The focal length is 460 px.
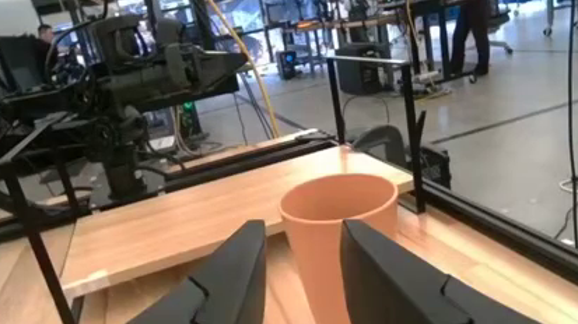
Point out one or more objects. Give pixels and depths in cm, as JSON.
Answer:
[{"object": "orange cup", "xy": [323, 254], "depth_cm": 30.3}]

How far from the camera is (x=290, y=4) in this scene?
17.062 feet

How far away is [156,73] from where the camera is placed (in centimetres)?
64.8

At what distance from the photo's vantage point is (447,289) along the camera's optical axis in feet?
0.236

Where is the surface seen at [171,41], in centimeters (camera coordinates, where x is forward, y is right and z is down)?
(66.2, -17.4, -17.9)

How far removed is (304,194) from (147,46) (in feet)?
1.446

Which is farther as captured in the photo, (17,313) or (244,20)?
(244,20)

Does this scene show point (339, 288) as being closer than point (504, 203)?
Yes

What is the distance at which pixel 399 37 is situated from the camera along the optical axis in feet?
16.872

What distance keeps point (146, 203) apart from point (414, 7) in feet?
15.393

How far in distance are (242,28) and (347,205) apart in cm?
513.8

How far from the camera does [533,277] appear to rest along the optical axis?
0.402 meters

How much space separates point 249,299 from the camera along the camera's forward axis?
0.231 ft

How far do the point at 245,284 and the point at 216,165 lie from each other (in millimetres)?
786

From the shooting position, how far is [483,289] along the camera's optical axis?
0.396m

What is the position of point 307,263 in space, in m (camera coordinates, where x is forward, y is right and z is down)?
(0.316, 0.012, 0.070)

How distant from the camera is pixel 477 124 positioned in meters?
3.698

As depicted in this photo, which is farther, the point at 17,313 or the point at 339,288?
the point at 17,313
